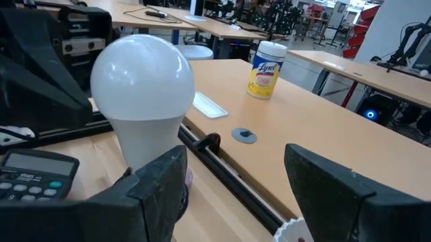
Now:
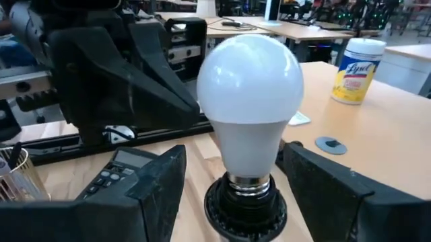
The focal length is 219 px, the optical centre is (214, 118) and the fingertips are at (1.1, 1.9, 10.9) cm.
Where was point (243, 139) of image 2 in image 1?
[140, 135]
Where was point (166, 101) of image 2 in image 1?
[51, 99]
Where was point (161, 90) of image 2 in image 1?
[45, 87]
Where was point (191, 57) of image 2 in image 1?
[94, 50]
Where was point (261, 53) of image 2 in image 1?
[155, 53]
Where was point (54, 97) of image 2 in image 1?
out of view
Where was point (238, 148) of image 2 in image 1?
[137, 144]
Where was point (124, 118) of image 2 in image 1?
[2, 117]
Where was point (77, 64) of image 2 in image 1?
out of view
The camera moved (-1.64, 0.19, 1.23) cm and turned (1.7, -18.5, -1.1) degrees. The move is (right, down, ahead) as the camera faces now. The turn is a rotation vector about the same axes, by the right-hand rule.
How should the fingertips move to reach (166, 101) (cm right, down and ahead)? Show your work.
Same point in image 1: (51, 99)
Lens distortion: small
Corrected for the turn = (51, 99) rotated by (-1.7, 18.5, 1.1) degrees = (143, 106)
Shift in x = 143 - 166 = -23 px
Pixels from centre = 143 - 214 = -71 px
Depth = (focal length * move right - pixels from centre * move ahead) / shift = (219 * (-1.64) - (-71) * 1.23) / (-23) = (-359.16 - (-87.33)) / (-23) = -271.83 / (-23) = 11.8 cm
Right of the camera = (x - centre x) * depth / focal length = (166 - 214) * 11.8 / 219 = -2.6 cm
Down from the camera = (y - centre y) * depth / focal length = (101 - 118) * 11.8 / 219 = -0.9 cm
From the fingertips = (right, down, depth) - fingertips = (-2.6, -0.9, 11.8) - (1.1, 1.9, 10.9) = (-3.7, -2.8, 0.9) cm
Between the fingers? no
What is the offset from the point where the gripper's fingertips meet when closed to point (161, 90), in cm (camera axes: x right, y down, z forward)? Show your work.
Same point in image 1: (45, 87)
Lens distortion: small
Corrected for the turn = (45, 87) rotated by (-1.7, 18.5, 1.1) degrees = (139, 96)
Shift in x = 139 - 161 = -22 px
Pixels from centre = 139 - 214 = -75 px
Depth = (focal length * move right - pixels from centre * move ahead) / shift = (219 * (-1.64) - (-75) * 1.23) / (-22) = (-359.16 - (-92.25)) / (-22) = -266.91 / (-22) = 12.1 cm
Right of the camera = (x - centre x) * depth / focal length = (161 - 214) * 12.1 / 219 = -2.9 cm
Down from the camera = (y - centre y) * depth / focal length = (90 - 118) * 12.1 / 219 = -1.5 cm
From the fingertips = (right, down, depth) - fingertips = (-2.9, -1.5, 12.1) - (1.1, 1.9, 10.9) = (-4.0, -3.4, 1.2) cm
Between the fingers? no
